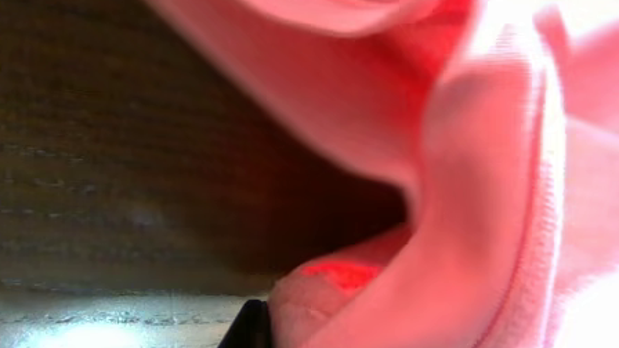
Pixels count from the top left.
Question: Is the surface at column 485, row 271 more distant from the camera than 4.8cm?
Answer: Yep

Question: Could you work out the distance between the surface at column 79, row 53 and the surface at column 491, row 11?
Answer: 7.0cm

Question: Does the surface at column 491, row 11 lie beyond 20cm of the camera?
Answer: Nope

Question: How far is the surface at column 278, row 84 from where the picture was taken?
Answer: 8.8cm

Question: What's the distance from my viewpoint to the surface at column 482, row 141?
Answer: 8.2cm

